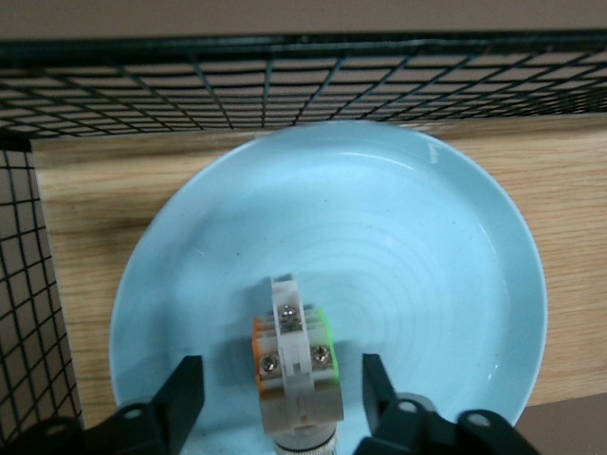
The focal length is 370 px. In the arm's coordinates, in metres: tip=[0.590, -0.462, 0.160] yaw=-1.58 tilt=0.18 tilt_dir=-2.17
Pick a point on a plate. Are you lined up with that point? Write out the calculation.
Plate: pixel (399, 237)
Where the gripper would land: (283, 370)
Error right in the picture: about 0.054 m
Error up in the picture: about 0.057 m
Picture right, in the arm's axes = (cos(yaw), sin(yaw)) = (cos(-1.58), sin(-1.58)) = (-0.009, -1.000)
Picture up, in the arm's axes = (-sin(yaw), cos(yaw)) = (1.000, -0.009)
Move = error right * picture right + error up * picture up = 0.054 * (-0.009, -1.000) + 0.057 * (1.000, -0.009) = (0.057, -0.055) m
Target = tip + move = (0.590, -0.462) + (0.057, -0.055) = (0.647, -0.517) m
Distance to move = sqrt(0.057^2 + (-0.055)^2) = 0.079 m
Lined up (within 0.02 m)? 0.079 >= 0.02, so no
